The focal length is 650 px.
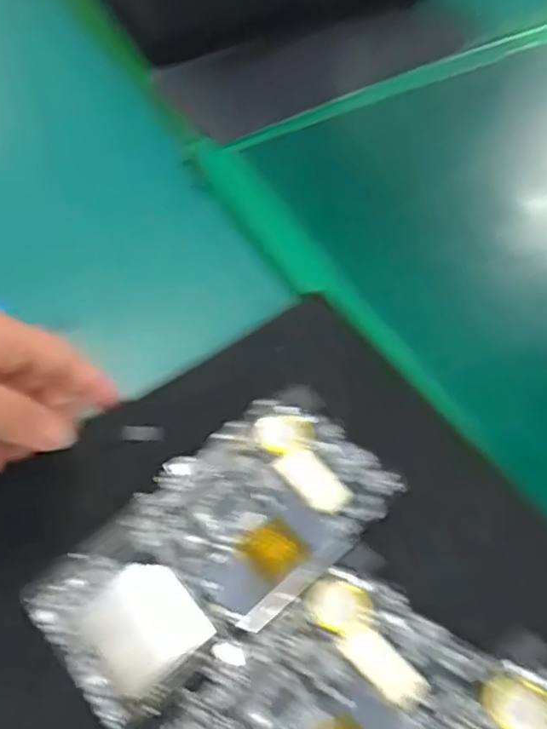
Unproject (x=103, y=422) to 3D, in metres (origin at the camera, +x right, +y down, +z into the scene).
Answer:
(-0.085, 0.030, 0.313)

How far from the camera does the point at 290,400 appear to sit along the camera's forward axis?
0.310 meters

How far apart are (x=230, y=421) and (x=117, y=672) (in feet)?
0.385

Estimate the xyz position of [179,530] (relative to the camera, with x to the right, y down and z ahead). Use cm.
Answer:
(-4.2, 7.4, 27.9)

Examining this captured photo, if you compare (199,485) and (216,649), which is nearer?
(216,649)

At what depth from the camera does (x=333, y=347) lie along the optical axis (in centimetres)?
31.9

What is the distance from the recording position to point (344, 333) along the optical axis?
0.321 metres

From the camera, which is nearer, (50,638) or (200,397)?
(50,638)

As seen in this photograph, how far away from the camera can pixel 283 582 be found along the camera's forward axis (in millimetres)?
266

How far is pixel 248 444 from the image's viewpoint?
0.978ft

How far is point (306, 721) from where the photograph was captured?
0.789 feet

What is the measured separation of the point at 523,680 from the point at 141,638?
15.0 centimetres

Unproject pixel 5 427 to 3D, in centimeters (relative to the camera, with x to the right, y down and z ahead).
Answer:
(-11.2, 2.7, 26.2)

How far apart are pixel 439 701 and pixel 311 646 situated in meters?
0.052

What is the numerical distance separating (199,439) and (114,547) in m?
0.062

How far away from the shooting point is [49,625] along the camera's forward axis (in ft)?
0.846

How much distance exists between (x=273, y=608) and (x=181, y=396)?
10.9 cm

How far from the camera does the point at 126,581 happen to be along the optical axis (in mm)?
265

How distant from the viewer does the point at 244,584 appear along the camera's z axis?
0.266 meters

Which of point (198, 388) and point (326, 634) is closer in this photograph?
point (326, 634)

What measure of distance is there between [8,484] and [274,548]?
0.418 ft
